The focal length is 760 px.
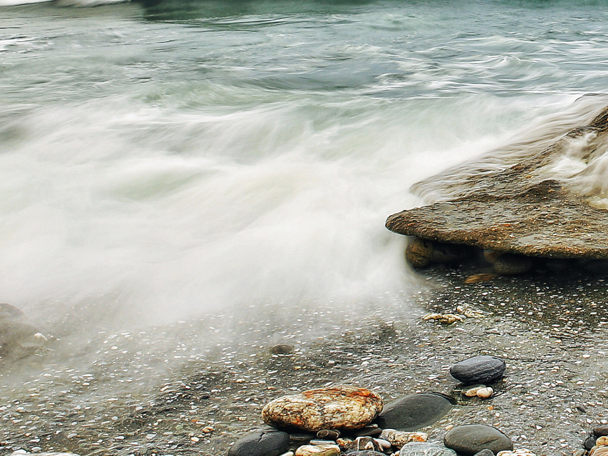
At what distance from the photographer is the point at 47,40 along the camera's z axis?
10390mm

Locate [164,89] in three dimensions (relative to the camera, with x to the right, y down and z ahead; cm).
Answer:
(-119, -122, 682)

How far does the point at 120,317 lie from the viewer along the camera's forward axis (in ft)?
9.37

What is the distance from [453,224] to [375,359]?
86 cm

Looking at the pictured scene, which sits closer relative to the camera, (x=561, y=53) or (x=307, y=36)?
(x=561, y=53)

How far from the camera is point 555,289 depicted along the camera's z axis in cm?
267

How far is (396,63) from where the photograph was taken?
27.2 feet

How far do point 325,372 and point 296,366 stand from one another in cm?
10

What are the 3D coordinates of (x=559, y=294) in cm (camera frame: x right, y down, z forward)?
(91, 24, 263)

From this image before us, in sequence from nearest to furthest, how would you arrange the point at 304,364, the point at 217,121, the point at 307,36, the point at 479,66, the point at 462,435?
the point at 462,435, the point at 304,364, the point at 217,121, the point at 479,66, the point at 307,36

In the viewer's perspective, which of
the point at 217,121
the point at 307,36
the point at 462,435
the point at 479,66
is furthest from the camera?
the point at 307,36

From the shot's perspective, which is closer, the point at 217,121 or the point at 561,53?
the point at 217,121

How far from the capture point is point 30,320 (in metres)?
2.81

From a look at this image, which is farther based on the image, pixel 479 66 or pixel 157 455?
pixel 479 66

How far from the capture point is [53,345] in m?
2.66

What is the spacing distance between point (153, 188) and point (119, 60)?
4706 millimetres

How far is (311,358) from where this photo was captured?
2453 mm

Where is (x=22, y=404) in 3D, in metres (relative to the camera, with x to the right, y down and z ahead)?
(-0.75, 0.47, 2.29)

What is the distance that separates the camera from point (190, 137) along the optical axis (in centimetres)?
524

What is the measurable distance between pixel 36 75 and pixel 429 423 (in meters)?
6.64

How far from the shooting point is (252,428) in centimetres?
206

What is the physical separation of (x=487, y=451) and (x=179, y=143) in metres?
3.74

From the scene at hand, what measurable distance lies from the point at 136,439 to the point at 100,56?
7.46 metres
